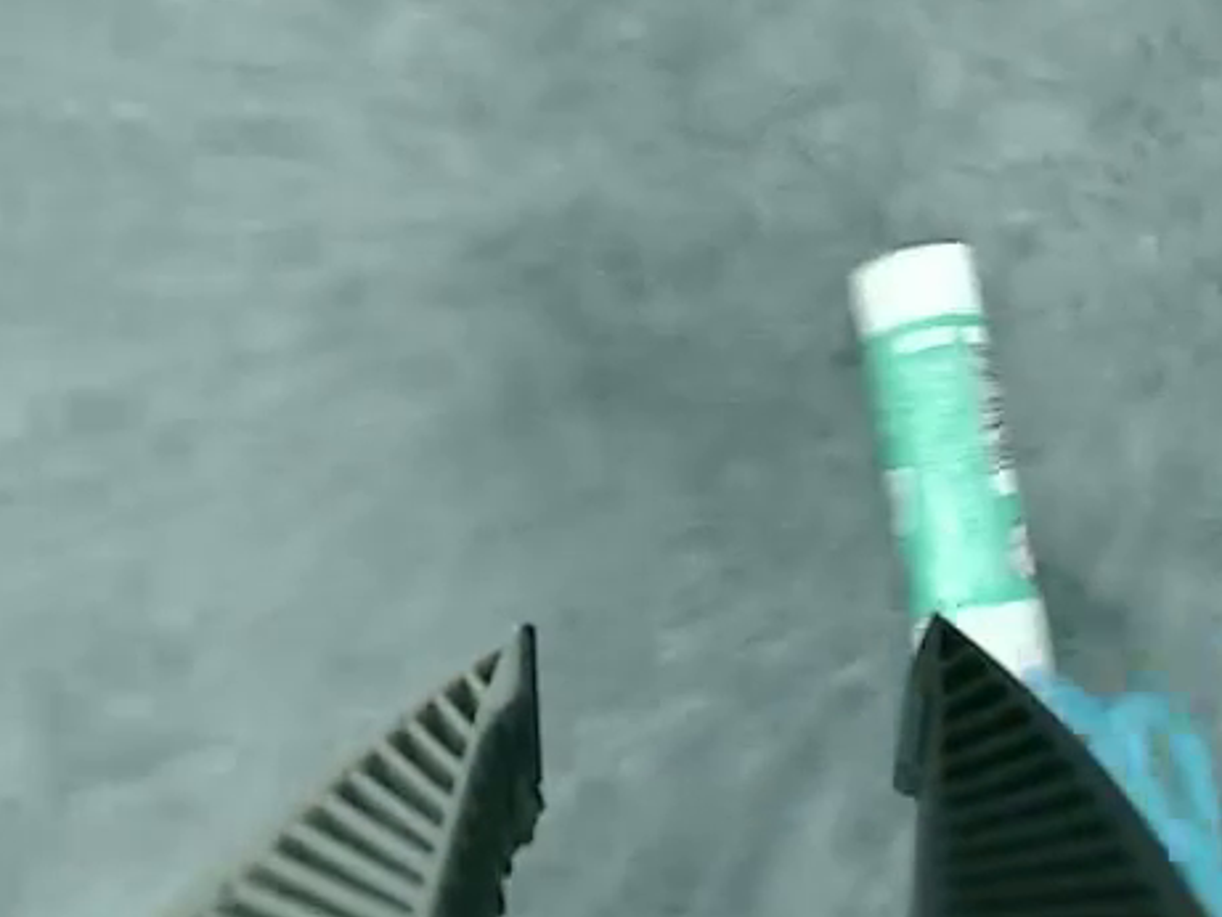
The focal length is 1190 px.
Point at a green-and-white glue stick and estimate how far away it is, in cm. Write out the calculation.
Pixel: (921, 324)
Opposite edges: (887, 477), (1009, 452)
Apparent size = sqrt((1009 - 887)^2 + (477 - 452)^2) = 125 px
Physical size ≈ 1.9 cm
Distance from the camera = focal length * physical size / apparent size = 1190 * 1.9 / 125 = 18.1 cm
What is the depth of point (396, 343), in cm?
20.1
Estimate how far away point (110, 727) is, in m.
0.188
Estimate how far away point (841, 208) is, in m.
0.209
